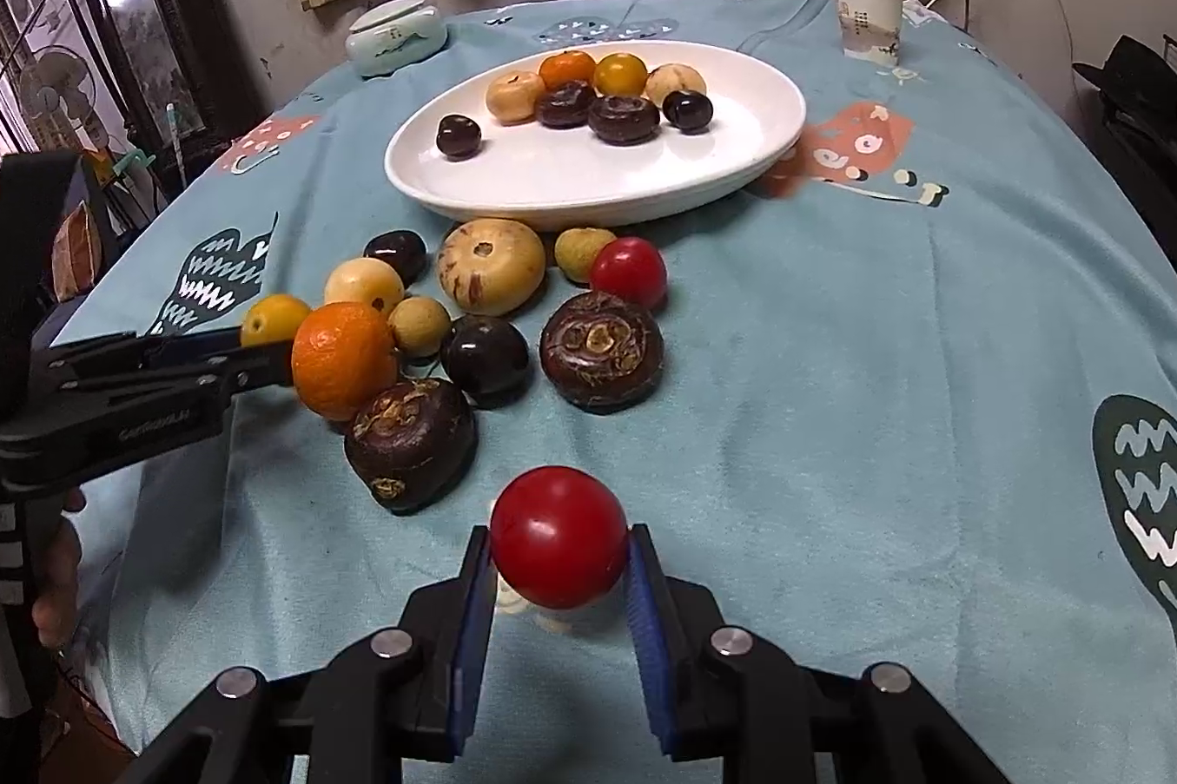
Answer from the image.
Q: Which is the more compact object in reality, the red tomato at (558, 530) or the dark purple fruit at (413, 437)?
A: red tomato
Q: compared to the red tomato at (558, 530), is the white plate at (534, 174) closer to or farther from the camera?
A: farther
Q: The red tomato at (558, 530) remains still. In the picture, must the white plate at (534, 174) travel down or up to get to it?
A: down
